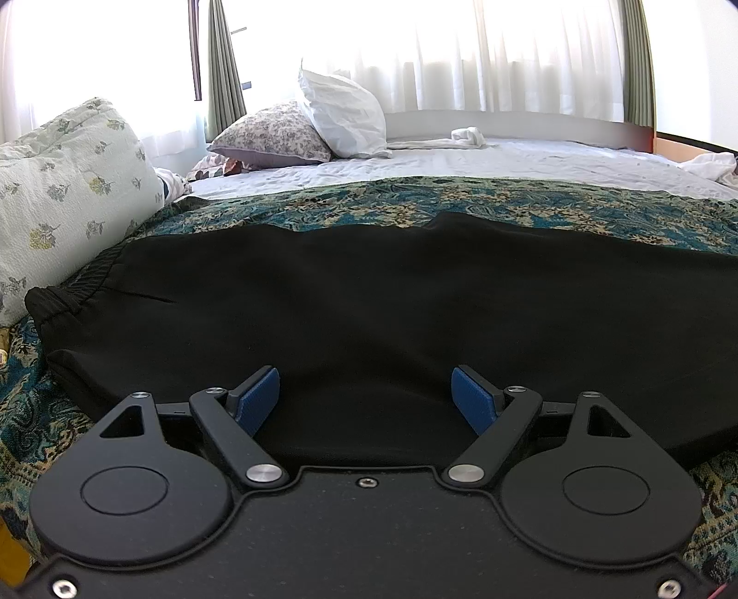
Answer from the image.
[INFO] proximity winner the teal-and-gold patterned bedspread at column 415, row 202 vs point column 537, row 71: the teal-and-gold patterned bedspread at column 415, row 202
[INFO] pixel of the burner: not in this picture
